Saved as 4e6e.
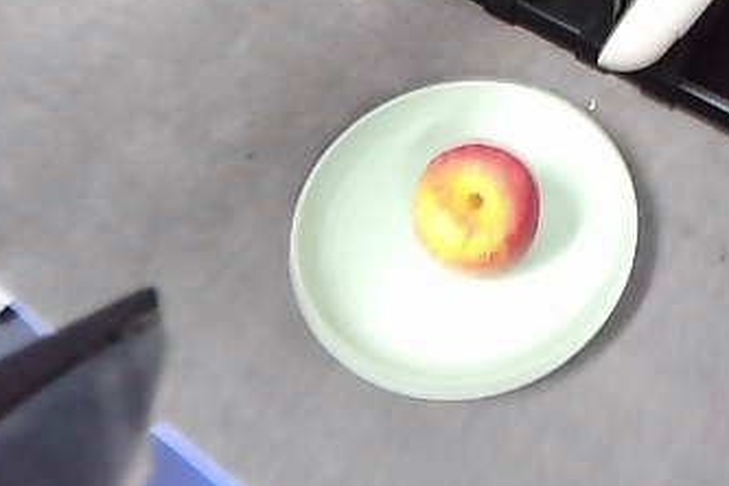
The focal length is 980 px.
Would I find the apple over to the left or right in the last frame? right
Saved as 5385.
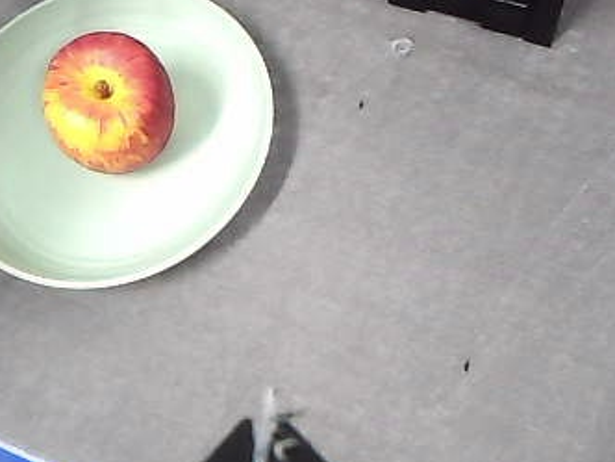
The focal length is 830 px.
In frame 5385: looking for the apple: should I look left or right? left
